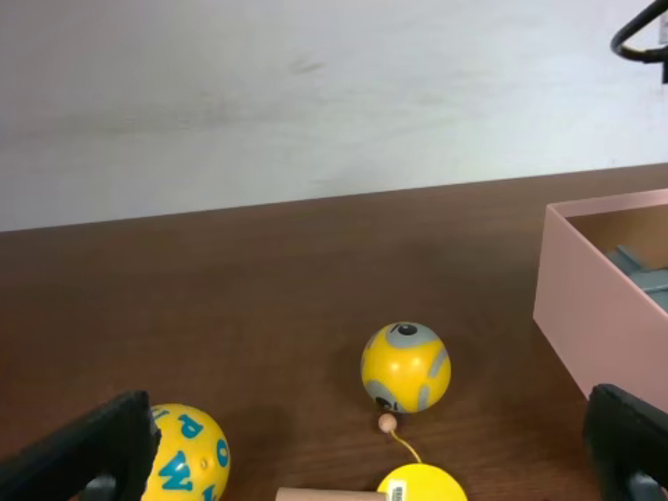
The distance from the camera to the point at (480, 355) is 33.1 centimetres.
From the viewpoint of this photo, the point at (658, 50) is 25.5 centimetres away.
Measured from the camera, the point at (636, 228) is 32.1 centimetres away.
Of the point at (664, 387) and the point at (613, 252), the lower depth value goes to the point at (664, 387).
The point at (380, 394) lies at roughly 27.6 centimetres from the camera.
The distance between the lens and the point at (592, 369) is 27.5 centimetres.
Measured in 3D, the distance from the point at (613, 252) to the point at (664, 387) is 13.3 centimetres.
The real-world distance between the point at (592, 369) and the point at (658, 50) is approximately 20.1 centimetres.
